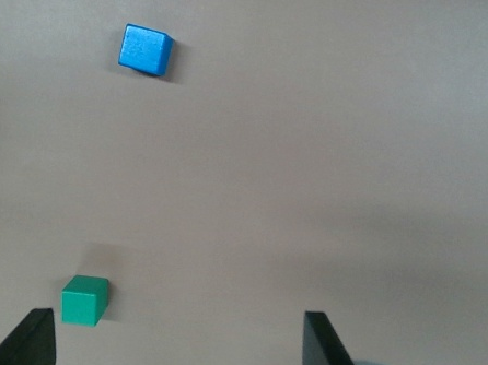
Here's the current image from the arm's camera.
The camera is separated from the blue block at (144,51) by 50.0 cm.
A gripper closing on the blue block at (144,51) needs an opening of about 5.7 cm.
Measured across, the green cube comes to 6.3 cm.
From the lens, the green cube is about 56.9 cm away.
